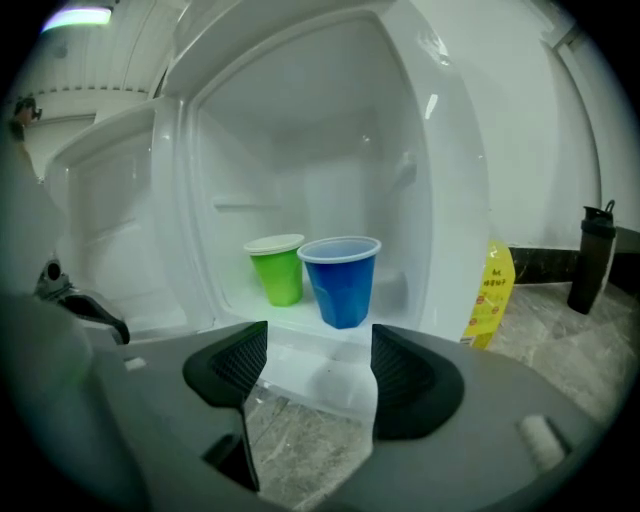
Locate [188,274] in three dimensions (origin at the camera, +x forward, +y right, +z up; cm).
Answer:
(15.8, -16.7, -3.0)

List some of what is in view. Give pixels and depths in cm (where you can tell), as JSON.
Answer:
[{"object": "dark bottle", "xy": [590, 257]}, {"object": "green cup", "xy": [279, 269], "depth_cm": 16.0}, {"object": "yellow labelled container", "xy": [496, 290]}, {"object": "open white fridge", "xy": [406, 121]}, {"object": "blue cup", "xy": [342, 282], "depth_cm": 11.7}, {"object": "shelf", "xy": [290, 316], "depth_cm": 16.1}]

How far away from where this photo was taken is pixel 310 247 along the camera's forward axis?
0.525 feet

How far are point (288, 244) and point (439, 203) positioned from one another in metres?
0.135

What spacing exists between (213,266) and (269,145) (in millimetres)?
246

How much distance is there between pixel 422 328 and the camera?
0.306ft

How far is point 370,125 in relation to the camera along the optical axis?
0.186 metres

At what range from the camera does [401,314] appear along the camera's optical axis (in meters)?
0.141

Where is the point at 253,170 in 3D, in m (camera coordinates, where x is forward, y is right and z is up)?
(0.231, -0.112, 0.140)

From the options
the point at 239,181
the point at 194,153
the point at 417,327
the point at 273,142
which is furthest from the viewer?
the point at 273,142

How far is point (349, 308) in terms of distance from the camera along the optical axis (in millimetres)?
128

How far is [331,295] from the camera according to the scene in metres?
0.126

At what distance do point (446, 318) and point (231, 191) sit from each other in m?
0.280

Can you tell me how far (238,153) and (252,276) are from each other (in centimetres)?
20.3

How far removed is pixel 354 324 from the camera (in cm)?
13.5

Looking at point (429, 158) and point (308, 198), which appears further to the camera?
point (308, 198)

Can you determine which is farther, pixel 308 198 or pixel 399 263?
pixel 308 198

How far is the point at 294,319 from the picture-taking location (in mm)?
155
